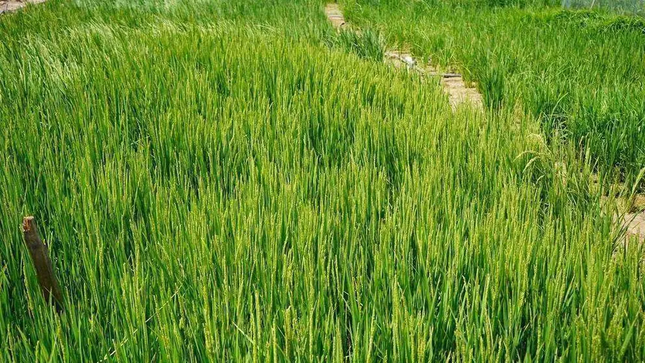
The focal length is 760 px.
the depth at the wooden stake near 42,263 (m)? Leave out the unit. 2.840
